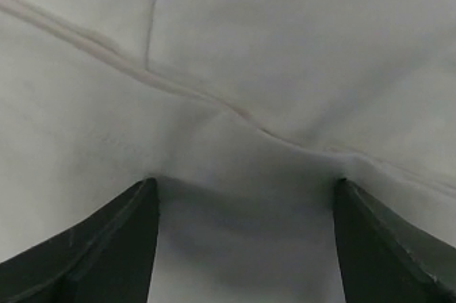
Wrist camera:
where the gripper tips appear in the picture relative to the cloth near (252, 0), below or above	below
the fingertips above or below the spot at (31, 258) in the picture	above
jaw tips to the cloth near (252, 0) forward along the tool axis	0.033 m
